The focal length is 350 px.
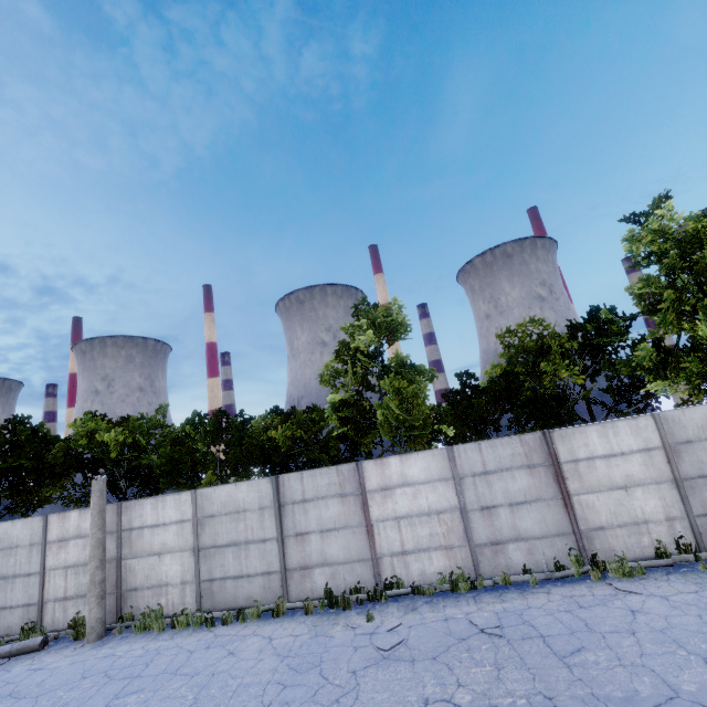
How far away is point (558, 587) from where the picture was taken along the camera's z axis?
29.2 ft

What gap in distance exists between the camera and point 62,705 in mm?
7520

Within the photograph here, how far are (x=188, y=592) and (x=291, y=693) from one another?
6420mm

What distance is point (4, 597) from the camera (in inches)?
488

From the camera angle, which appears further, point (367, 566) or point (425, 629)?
point (367, 566)

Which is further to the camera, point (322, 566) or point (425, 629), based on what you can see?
point (322, 566)

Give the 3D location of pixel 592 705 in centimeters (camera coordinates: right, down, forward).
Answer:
(351, 516, 518)

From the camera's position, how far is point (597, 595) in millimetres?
8172

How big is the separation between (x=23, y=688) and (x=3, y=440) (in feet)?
50.8

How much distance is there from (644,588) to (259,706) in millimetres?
8657

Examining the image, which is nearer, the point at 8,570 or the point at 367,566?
the point at 367,566

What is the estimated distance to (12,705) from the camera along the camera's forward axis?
7.85m

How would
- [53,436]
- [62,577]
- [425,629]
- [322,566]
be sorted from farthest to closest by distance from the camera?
[53,436], [62,577], [322,566], [425,629]

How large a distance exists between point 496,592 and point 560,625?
6.84 feet

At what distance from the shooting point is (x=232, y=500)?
11805 mm

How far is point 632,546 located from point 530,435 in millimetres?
3701

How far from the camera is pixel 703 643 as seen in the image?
19.9 feet

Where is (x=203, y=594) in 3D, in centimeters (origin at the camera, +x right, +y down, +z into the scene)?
(-477, 769, 1127)

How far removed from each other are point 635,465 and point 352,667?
9010mm

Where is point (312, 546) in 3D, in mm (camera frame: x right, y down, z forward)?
(-1303, 6062, 11117)

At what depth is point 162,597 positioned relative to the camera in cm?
1147

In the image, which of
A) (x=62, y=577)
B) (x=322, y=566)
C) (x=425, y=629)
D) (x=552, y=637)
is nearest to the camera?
(x=552, y=637)

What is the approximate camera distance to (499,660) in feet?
21.5
